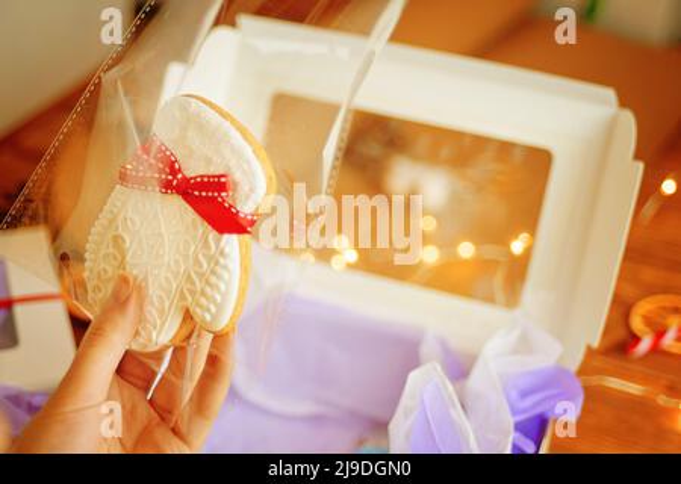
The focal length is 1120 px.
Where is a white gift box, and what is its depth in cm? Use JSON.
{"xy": [462, 108], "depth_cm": 59.8}
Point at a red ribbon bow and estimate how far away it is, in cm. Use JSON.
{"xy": [188, 188], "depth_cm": 47.1}
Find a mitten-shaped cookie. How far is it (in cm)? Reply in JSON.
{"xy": [182, 221], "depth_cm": 47.7}
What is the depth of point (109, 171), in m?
0.52
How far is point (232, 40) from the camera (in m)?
0.60
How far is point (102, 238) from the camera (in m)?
0.50
